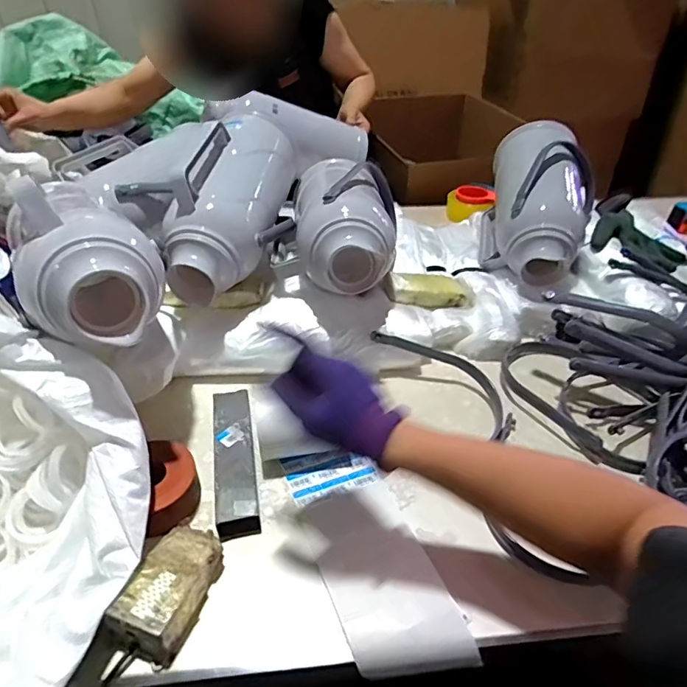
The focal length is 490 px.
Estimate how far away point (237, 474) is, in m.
0.59
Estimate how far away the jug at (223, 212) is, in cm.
73.8
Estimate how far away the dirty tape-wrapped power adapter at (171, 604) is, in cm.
47.8
